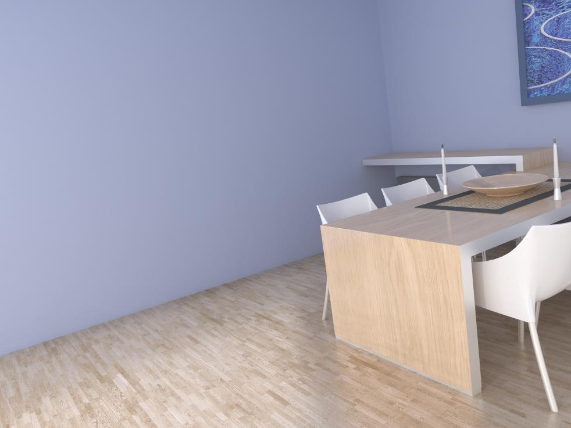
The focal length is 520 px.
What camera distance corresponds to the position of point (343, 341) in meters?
3.12

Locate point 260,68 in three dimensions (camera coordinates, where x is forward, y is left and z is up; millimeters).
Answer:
(4707, 225, 1326)

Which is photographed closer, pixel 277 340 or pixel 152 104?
pixel 277 340

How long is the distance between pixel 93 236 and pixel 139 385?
1.48 m

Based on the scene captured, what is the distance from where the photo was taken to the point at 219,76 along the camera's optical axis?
4.49m

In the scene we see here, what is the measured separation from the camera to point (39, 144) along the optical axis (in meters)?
3.76

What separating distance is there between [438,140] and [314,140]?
1.24 metres

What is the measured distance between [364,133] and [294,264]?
5.27 feet

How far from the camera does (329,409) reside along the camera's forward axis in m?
2.42

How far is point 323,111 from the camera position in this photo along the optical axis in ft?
16.8

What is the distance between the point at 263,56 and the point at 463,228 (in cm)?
288

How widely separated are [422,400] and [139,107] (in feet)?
9.98

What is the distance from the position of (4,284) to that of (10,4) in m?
1.97

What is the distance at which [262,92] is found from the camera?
473cm

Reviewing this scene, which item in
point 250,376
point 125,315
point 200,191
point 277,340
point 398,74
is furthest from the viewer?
point 398,74

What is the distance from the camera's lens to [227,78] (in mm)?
4533

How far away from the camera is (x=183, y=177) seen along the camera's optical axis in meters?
4.37

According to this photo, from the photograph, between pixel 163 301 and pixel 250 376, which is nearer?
pixel 250 376

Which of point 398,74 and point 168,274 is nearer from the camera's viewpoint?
point 168,274

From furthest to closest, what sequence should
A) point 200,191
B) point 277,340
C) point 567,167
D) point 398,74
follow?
1. point 398,74
2. point 200,191
3. point 567,167
4. point 277,340

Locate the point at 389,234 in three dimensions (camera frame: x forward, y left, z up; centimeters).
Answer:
(259, -52, -11)

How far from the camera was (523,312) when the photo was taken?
2.21 metres

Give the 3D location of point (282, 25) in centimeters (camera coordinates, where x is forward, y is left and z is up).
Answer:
(480, 2, 176)
